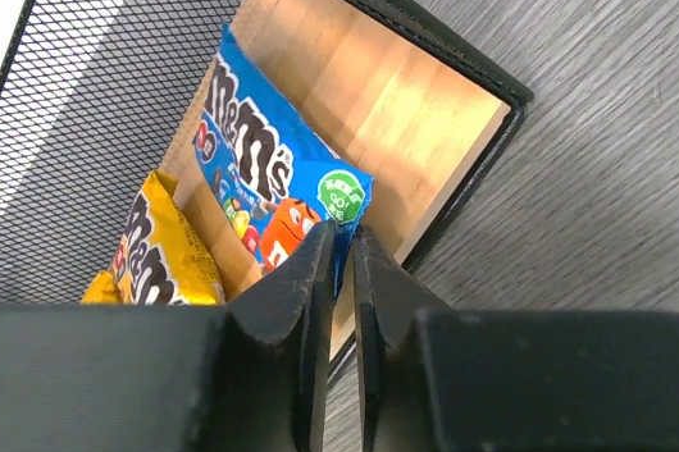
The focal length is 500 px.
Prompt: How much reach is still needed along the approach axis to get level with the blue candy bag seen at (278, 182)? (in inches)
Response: 1.1 inches

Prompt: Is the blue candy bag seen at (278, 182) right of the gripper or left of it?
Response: Left

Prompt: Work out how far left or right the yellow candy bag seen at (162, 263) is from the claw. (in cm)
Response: 7.5 centimeters left

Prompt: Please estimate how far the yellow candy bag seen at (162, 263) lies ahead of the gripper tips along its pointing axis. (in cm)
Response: 2.4 centimeters

